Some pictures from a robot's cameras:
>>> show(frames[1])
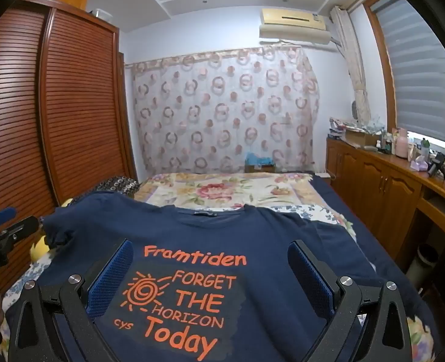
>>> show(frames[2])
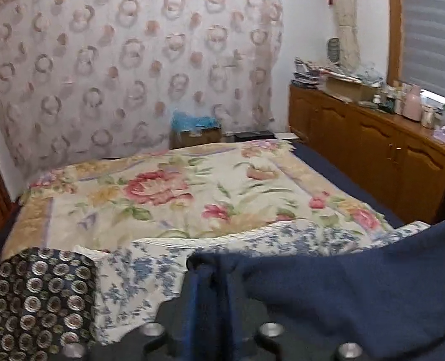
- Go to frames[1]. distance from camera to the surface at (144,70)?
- 193.9 cm
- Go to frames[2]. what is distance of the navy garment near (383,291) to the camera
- 13.7 cm
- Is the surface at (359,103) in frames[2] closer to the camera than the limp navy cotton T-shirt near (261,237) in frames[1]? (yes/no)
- no
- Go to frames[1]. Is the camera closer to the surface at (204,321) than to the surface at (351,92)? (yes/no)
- yes
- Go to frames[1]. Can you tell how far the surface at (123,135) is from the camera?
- 131.8 cm
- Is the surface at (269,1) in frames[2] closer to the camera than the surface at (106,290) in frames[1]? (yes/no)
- no
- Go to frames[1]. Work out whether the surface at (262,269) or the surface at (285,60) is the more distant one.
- the surface at (285,60)
